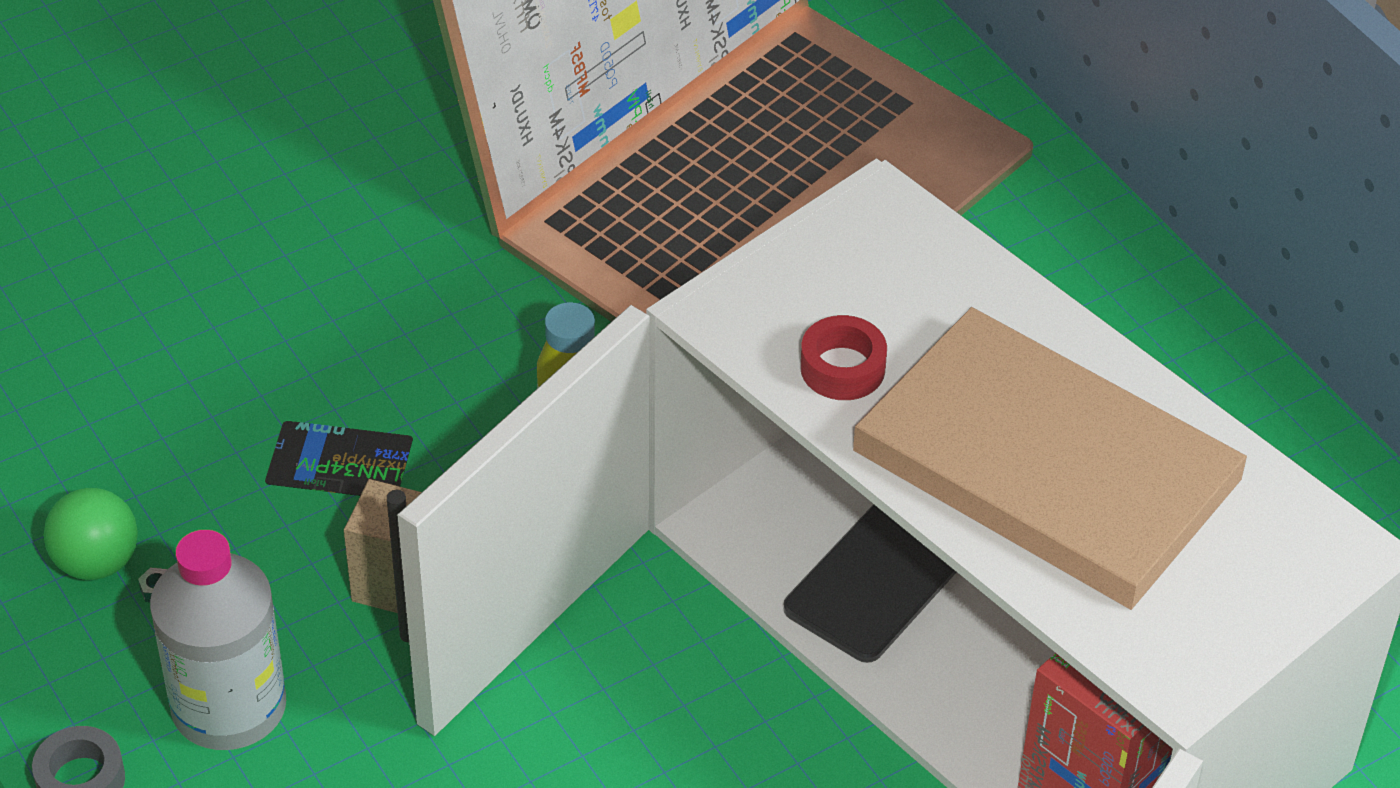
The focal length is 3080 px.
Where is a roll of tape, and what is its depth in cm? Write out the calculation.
Location: (78, 748)
Edges: (34, 757), (121, 757)
Size in pixels = 121 - 34 = 87 px
Actual size ≈ 5.1 cm
Distance from the camera = focal length · actual size / size in pixels = 3080 · 5.1 / 87 = 180.6 cm
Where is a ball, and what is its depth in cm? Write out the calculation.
Location: (90, 533)
Edges: (44, 534), (137, 534)
Size in pixels = 137 - 44 = 93 px
Actual size ≈ 5.6 cm
Distance from the camera = focal length · actual size / size in pixels = 3080 · 5.6 / 93 = 185.5 cm
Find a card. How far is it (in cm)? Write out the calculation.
Location: (336, 458)
Edges: (274, 452), (404, 468)
Size in pixels = √((404 - 274)² + (468 - 452)²) = 131 px
Actual size ≈ 8.5 cm
Distance from the camera = focal length · actual size / size in pixels = 3080 · 8.5 / 131 = 199.8 cm
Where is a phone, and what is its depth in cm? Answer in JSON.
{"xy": [868, 587], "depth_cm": 189.3}
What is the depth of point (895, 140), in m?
2.162
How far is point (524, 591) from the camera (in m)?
1.834
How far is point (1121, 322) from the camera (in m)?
2.066
